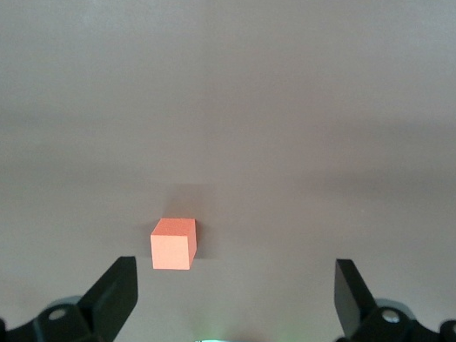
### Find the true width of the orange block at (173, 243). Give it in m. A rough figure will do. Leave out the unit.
0.07

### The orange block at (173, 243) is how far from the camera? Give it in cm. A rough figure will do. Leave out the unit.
54

